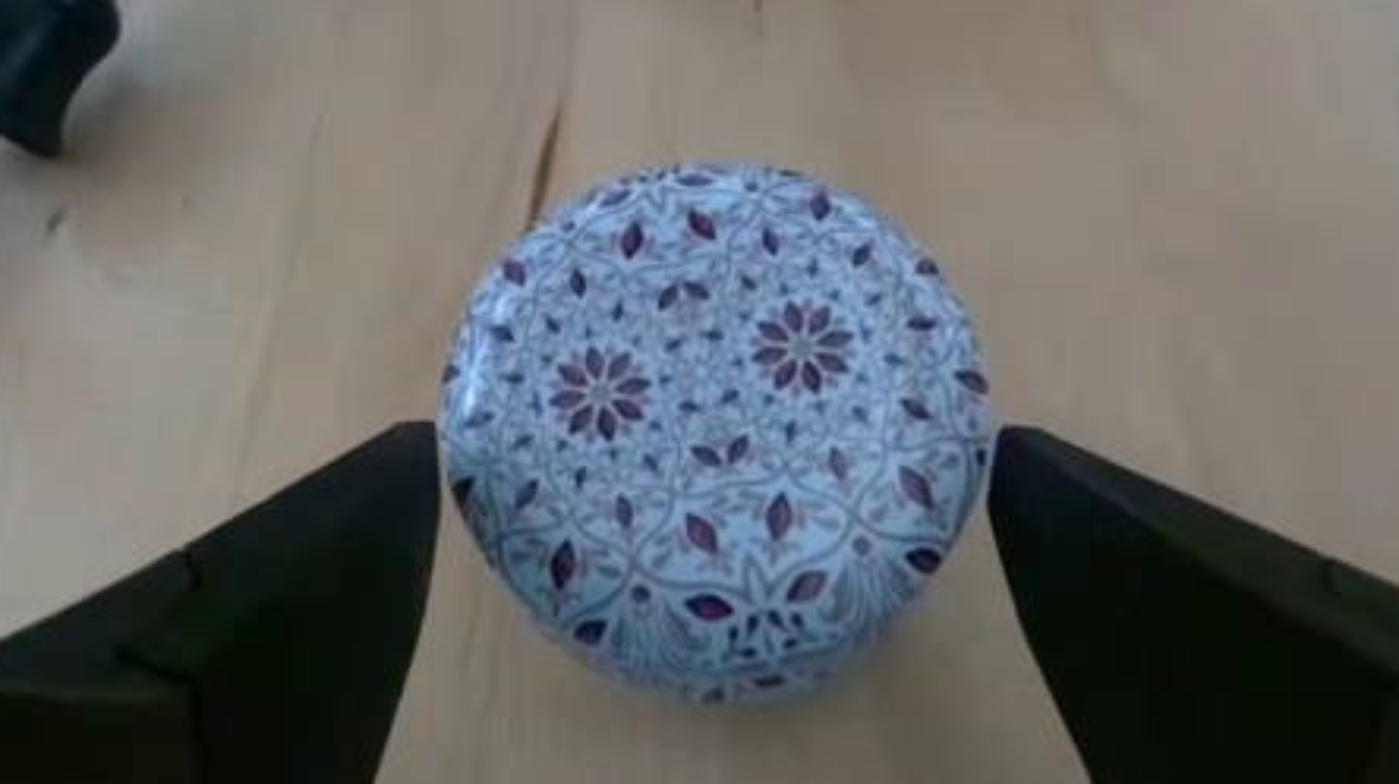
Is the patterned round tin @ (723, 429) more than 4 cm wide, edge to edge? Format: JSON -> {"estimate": true}
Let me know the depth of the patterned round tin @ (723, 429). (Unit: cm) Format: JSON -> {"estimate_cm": 9.8}
